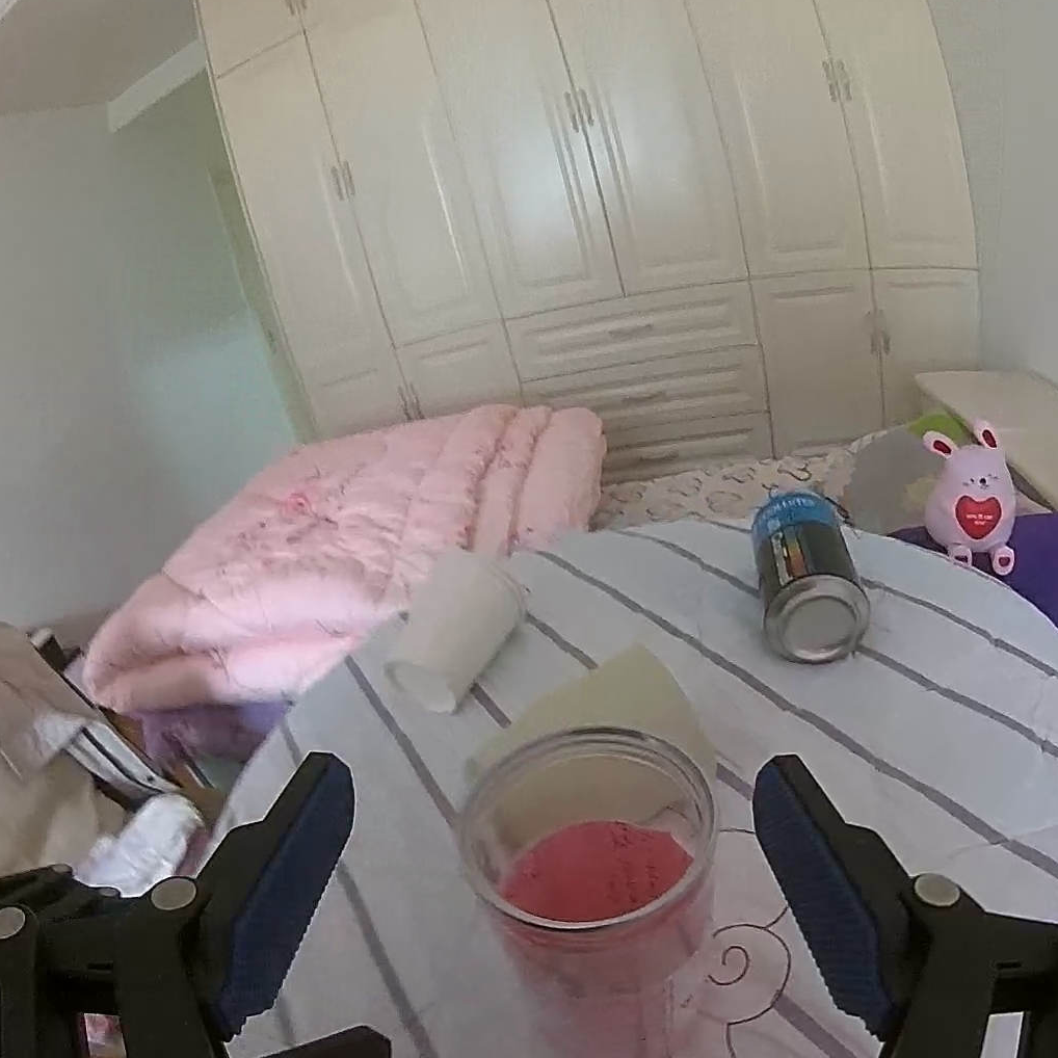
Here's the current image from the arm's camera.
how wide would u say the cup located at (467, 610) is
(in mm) Roughly 64 millimetres.
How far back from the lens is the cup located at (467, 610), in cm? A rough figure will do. Roughly 41 centimetres.
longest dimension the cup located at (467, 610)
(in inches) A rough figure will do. Roughly 4 inches.
